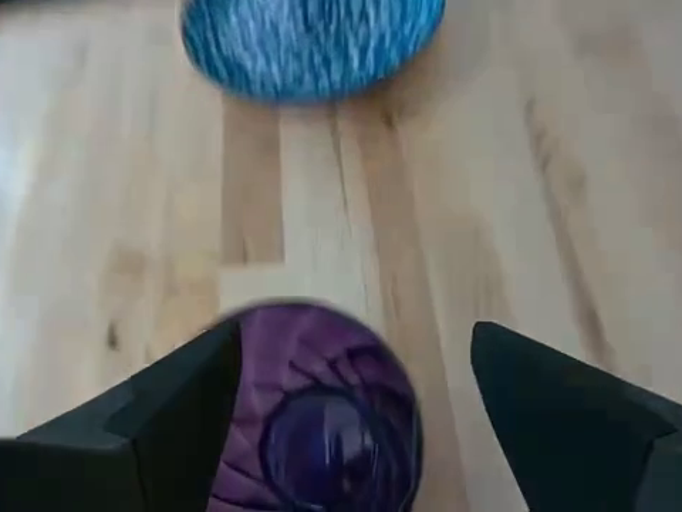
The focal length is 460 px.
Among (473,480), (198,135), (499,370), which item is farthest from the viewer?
(198,135)

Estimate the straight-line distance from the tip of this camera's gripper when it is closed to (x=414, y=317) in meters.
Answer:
0.168

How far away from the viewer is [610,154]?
0.307 m

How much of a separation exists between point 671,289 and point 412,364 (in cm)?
15.0

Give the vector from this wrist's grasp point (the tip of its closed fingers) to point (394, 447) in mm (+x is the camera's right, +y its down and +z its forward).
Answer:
(12, 37, 29)

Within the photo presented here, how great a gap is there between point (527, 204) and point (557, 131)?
62 millimetres

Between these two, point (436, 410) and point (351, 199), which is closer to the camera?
point (436, 410)

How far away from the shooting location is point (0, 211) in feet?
1.104

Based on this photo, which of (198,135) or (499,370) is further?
(198,135)

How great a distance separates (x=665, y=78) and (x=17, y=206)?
1.570 feet

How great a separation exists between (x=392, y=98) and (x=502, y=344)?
0.285 m

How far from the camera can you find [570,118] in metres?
0.322

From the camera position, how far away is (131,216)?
0.322 m

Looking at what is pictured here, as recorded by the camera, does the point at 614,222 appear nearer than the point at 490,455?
No

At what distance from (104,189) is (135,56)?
0.140m

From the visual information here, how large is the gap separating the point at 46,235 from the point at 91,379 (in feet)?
0.395

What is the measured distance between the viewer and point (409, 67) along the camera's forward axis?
356 millimetres

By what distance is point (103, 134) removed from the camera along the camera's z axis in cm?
36.0

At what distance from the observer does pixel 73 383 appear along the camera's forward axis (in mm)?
273

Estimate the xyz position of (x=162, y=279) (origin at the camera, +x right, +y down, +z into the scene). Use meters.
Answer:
(-0.118, 0.015, 0.298)

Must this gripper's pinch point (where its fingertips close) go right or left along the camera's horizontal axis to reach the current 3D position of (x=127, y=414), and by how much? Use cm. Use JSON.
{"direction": "left", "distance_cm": 3.2}

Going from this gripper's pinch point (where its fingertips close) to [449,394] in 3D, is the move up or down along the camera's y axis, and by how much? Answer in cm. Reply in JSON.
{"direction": "down", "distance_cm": 5.5}

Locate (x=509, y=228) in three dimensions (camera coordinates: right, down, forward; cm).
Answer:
(10.4, -1.7, 29.1)

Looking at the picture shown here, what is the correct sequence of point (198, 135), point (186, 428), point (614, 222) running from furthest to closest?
point (198, 135) → point (614, 222) → point (186, 428)

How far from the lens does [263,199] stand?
0.317 meters

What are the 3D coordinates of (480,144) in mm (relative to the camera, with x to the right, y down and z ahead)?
(95, -76, 320)

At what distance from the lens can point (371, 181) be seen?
316 mm
